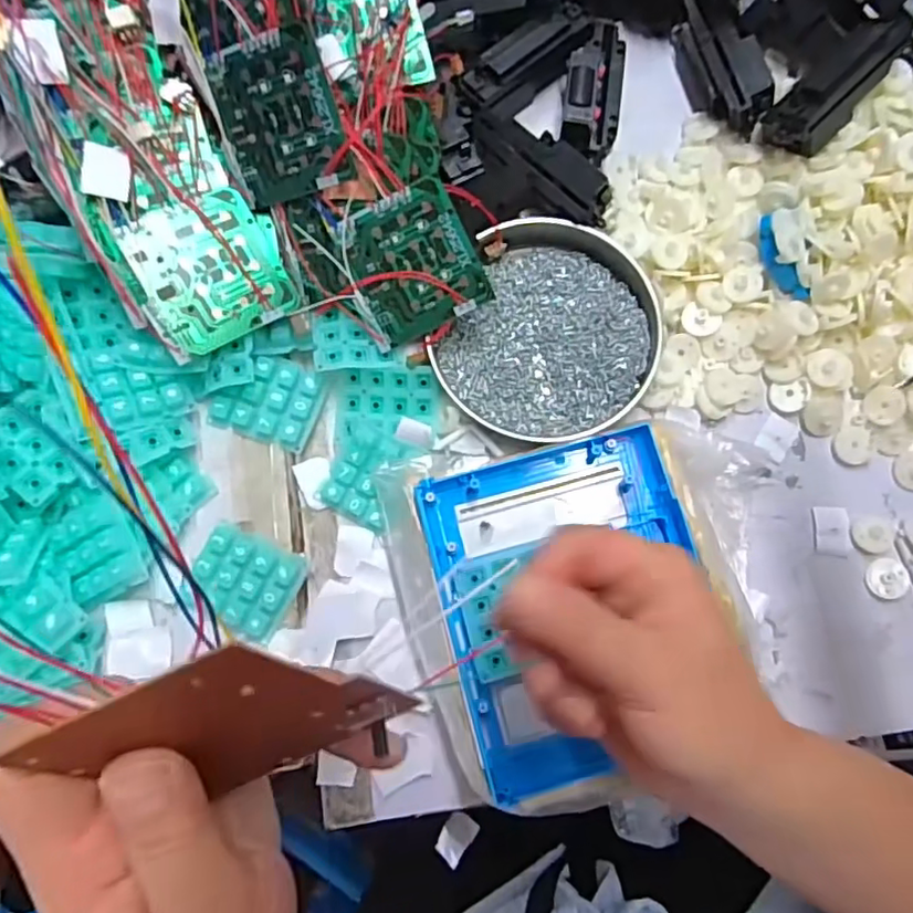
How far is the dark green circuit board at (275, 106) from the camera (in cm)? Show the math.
Endpoints: (253, 39), (302, 198)
Physical span ~ 8.5 cm
Apparent span = sqrt((302 - 253)**2 + (198 - 39)**2) = 166 px
Focal length ~ 660 px
Depth = focal length * physical span / apparent span = 660 * 8.5 / 166 = 33.8 cm
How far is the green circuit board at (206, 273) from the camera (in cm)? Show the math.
Endpoints: (165, 203), (232, 342)
Physical span ~ 8.3 cm
Apparent span = sqrt((232 - 165)**2 + (342 - 203)**2) = 154 px
Depth = focal length * physical span / apparent span = 660 * 8.3 / 154 = 35.6 cm
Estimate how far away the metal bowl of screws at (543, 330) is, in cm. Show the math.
Endpoints: (424, 344), (663, 342)
Physical span ~ 14.5 cm
Apparent span = sqrt((663 - 424)**2 + (344 - 342)**2) = 239 px
Depth = focal length * physical span / apparent span = 660 * 14.5 / 239 = 40.0 cm
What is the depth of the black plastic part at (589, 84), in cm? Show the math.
Endpoints: (599, 20), (586, 156)
Physical span ~ 8.7 cm
Apparent span = sqrt((599 - 586)**2 + (156 - 20)**2) = 137 px
Depth = focal length * physical span / apparent span = 660 * 8.7 / 137 = 41.9 cm
